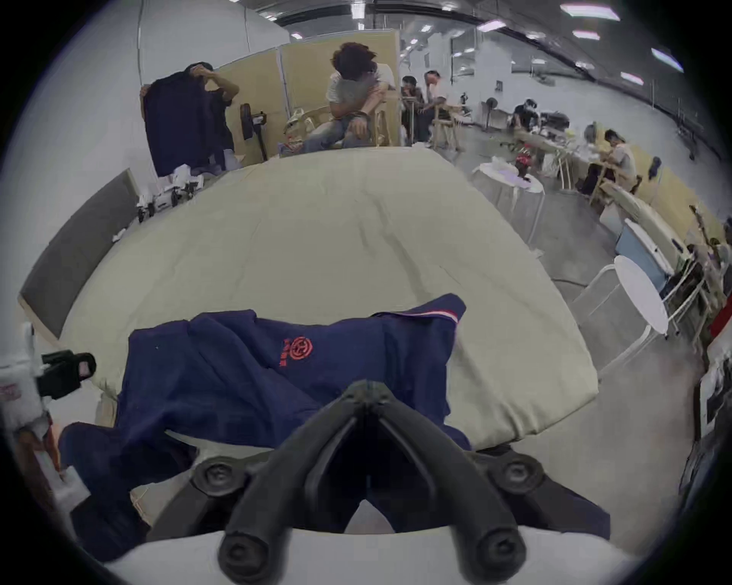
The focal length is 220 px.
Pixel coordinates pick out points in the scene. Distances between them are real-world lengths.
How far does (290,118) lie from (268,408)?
7.088 ft

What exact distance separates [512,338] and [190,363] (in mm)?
415

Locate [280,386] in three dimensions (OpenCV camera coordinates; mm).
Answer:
(-84, 92, 189)

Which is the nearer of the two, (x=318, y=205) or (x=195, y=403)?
(x=195, y=403)

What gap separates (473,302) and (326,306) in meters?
0.210

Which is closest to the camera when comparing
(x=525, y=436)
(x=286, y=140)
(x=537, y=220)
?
(x=525, y=436)

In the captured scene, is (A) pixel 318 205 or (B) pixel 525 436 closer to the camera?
(B) pixel 525 436

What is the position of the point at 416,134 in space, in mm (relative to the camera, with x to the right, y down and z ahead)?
(717, -2253, 2497)

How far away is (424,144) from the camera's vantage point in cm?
252.5

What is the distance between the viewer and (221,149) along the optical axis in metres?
1.026

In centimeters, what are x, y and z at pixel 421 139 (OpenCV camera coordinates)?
(79.9, -220.1, 254.0)

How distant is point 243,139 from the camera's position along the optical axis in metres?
1.408

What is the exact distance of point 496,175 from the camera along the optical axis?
0.709 meters

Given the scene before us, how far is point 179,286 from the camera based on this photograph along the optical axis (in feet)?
1.155

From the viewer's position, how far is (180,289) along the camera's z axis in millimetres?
346

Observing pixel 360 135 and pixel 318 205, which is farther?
pixel 360 135

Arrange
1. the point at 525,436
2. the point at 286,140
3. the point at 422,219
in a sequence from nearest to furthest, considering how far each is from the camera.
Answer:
the point at 525,436
the point at 422,219
the point at 286,140

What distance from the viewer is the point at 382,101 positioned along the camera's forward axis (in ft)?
3.177

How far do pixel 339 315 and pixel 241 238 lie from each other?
326 mm

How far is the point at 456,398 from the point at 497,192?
859mm

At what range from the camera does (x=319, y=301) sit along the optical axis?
1.005 feet

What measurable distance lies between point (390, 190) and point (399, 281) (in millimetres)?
330

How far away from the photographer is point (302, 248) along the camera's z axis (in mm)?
386
